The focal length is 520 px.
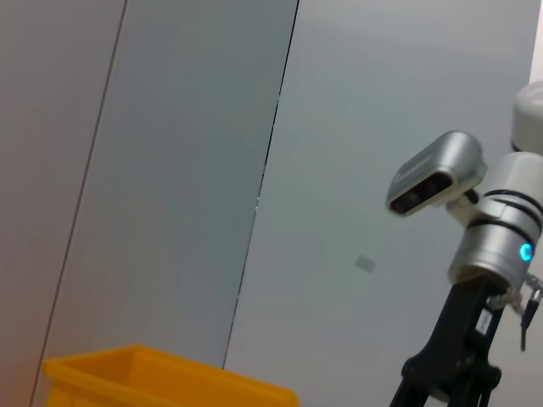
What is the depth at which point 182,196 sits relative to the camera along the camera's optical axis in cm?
67.8

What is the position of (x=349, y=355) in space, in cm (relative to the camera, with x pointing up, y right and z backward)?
(-24.0, 13.4, -82.9)

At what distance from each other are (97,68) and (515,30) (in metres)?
0.67

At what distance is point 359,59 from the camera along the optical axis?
0.89 metres

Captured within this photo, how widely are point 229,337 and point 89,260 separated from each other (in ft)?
1.29

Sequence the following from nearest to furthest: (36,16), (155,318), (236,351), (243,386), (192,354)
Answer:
(36,16) → (243,386) → (155,318) → (192,354) → (236,351)

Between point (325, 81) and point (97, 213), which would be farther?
point (325, 81)

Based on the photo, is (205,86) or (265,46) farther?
(265,46)

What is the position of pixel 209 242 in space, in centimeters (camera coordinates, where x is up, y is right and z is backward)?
(-5.5, -8.3, -76.3)

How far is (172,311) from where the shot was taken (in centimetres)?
69.8

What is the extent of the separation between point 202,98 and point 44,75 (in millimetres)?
258

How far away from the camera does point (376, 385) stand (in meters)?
0.81

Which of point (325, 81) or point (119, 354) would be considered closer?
point (119, 354)

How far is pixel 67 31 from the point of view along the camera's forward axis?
47.0 centimetres

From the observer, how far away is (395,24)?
0.89 metres

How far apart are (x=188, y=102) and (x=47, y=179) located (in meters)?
0.24

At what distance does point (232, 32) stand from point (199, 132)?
0.16 metres

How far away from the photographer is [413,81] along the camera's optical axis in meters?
0.87

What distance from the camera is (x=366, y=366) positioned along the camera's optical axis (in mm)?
821

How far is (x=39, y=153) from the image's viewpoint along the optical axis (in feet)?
1.52

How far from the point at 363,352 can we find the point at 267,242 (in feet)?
0.77

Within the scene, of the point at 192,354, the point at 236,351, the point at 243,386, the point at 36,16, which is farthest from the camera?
the point at 236,351

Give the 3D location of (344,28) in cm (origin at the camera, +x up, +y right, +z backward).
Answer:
(31.0, 13.6, -90.6)
